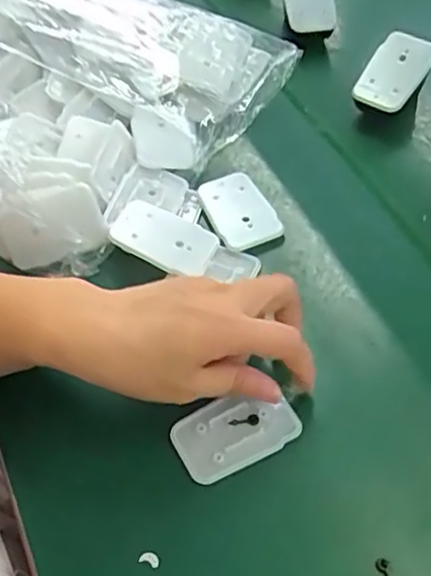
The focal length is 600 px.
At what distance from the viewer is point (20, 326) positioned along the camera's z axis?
1.027 feet

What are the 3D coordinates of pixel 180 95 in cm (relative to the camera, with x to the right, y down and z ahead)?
(-2.6, -14.4, 48.4)

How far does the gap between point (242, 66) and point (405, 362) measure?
0.879ft

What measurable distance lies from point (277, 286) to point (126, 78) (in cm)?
23.1

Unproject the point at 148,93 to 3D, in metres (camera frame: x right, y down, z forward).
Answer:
(-0.050, -0.143, 0.477)

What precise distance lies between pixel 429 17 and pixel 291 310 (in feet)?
2.100

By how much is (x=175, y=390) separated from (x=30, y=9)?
345 millimetres

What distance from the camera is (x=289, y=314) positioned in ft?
1.129

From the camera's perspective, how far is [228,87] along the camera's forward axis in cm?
49.0

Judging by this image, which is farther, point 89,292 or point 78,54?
point 78,54

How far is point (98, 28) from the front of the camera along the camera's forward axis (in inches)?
19.38

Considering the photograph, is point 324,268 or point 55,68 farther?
point 55,68

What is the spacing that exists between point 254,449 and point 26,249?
8.12 inches

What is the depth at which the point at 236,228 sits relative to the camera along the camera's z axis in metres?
0.430

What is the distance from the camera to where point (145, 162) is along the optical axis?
460mm

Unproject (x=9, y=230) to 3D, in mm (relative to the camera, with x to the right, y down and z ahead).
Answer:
(-138, -37, 416)

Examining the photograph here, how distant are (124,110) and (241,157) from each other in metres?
0.095

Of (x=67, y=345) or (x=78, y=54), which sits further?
(x=78, y=54)

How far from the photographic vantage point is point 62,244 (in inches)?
16.17

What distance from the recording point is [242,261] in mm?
416

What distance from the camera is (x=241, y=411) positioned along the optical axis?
13.62 inches

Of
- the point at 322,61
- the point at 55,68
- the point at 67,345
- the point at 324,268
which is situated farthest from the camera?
the point at 322,61

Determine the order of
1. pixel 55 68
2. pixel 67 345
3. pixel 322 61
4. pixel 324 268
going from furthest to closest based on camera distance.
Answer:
pixel 322 61
pixel 55 68
pixel 324 268
pixel 67 345
